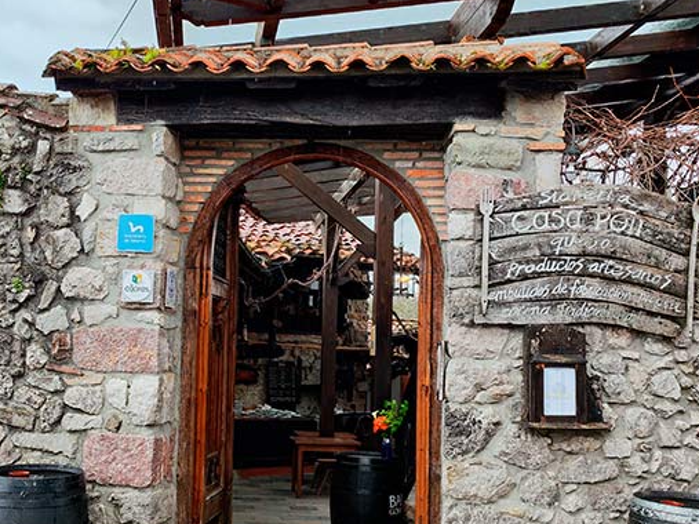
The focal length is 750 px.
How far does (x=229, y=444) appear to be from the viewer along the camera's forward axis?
5.06 meters

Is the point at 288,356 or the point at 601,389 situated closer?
the point at 601,389

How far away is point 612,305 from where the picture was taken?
411 cm

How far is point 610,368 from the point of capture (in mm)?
4140

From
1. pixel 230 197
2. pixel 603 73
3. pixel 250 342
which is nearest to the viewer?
pixel 230 197

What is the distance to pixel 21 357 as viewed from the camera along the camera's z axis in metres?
4.13

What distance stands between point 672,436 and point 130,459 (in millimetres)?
2924

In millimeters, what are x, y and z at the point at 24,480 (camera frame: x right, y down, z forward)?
(-1644, 1106, 3570)

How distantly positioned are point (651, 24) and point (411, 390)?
3.82m

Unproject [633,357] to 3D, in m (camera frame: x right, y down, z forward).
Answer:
(1.50, 0.52, 4.17)

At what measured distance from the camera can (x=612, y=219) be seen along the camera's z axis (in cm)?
411

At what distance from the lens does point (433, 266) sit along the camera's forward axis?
4350mm

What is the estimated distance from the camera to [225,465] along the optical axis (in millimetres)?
4958

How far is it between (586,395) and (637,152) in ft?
5.84

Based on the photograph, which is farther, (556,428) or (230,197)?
(230,197)

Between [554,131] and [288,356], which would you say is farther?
[288,356]

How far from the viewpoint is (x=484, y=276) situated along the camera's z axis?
13.6 feet

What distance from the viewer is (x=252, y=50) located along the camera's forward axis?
4.19 m

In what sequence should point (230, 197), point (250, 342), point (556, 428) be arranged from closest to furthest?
point (556, 428) → point (230, 197) → point (250, 342)

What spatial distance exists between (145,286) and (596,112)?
12.1 ft

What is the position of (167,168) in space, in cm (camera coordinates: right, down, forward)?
(-105, -54, 422)

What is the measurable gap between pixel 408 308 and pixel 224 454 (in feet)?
46.3

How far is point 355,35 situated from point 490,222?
2.80 metres
